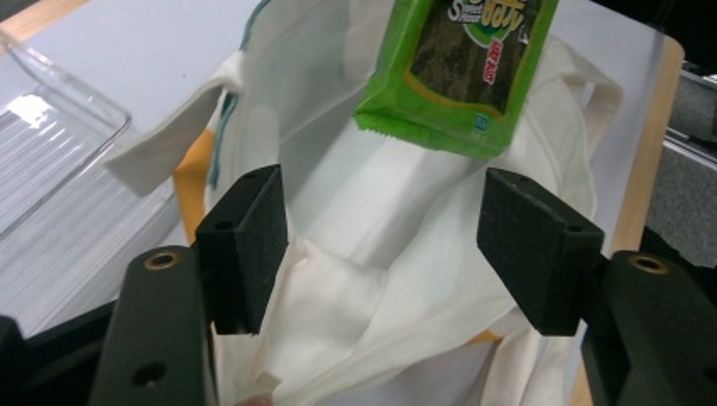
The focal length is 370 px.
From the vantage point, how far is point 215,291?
78 millimetres

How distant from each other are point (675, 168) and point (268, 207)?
4.305ft

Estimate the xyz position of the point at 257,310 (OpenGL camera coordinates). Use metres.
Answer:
(-0.023, -0.024, -0.084)

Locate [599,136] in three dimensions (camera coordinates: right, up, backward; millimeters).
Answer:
(198, 55, -299)

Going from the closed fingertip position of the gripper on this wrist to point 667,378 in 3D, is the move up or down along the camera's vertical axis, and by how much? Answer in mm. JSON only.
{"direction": "down", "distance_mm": 21}

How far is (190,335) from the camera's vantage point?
5.6 centimetres

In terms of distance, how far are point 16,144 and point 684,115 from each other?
1493 mm

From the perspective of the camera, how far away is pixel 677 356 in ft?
0.169

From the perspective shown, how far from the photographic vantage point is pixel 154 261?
7.4cm

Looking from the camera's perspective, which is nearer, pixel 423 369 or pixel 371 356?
pixel 371 356

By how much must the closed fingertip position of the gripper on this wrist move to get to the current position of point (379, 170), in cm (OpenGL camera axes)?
(0.7, 2.8, -17.9)

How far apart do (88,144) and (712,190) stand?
1392 mm

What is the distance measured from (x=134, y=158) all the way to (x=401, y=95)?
11.4cm

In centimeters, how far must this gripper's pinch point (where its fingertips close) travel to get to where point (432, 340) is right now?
9.2

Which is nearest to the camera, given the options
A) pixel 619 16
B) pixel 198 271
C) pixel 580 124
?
pixel 198 271

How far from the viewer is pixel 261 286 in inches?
3.44

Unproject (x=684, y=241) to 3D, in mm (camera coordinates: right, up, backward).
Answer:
(828, -96, -927)

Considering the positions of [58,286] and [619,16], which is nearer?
[58,286]

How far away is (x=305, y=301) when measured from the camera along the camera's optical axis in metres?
0.185

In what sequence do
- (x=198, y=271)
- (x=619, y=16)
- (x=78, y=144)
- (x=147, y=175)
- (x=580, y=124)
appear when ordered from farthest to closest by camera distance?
(x=619, y=16) → (x=78, y=144) → (x=580, y=124) → (x=147, y=175) → (x=198, y=271)

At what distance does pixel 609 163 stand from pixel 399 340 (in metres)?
0.276

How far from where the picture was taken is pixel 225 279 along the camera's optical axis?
7.7 cm

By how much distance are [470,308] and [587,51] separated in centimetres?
35.0

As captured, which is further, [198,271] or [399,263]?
[399,263]

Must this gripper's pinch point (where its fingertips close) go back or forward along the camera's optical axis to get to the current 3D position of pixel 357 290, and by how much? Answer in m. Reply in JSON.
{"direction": "forward", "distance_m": 0.081}

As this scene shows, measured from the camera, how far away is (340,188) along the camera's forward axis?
27.9 centimetres

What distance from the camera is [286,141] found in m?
0.279
